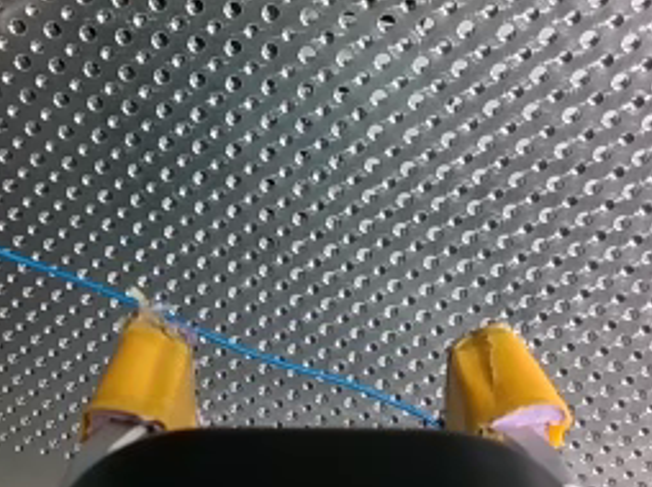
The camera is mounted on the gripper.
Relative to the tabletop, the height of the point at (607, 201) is 0 mm.
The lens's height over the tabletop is 391 mm.
